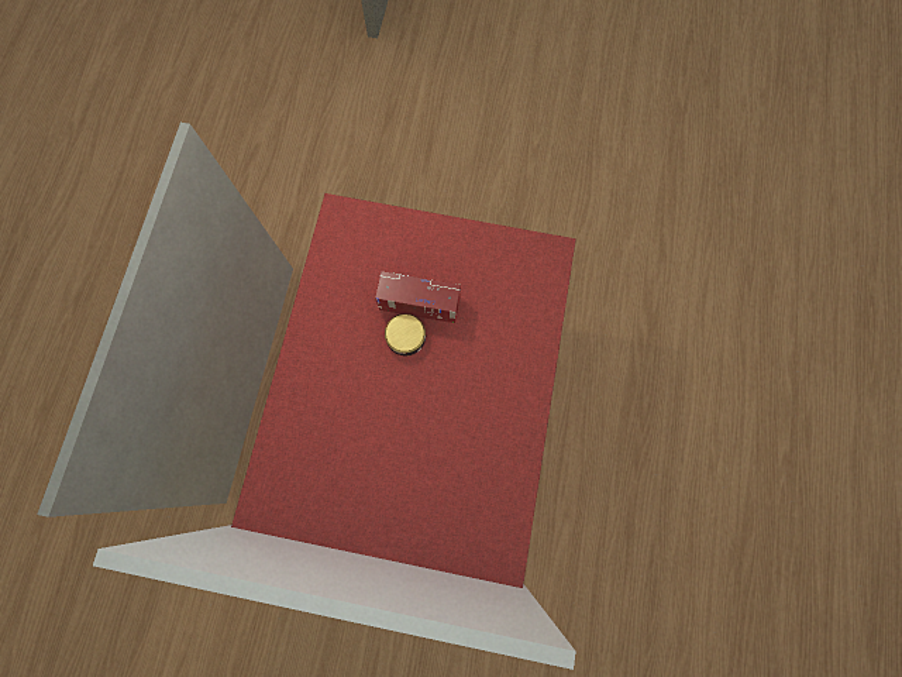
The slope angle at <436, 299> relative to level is 0°.
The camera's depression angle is 75°.
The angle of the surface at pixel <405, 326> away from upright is 90°.
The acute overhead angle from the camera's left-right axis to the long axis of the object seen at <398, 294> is 10°.
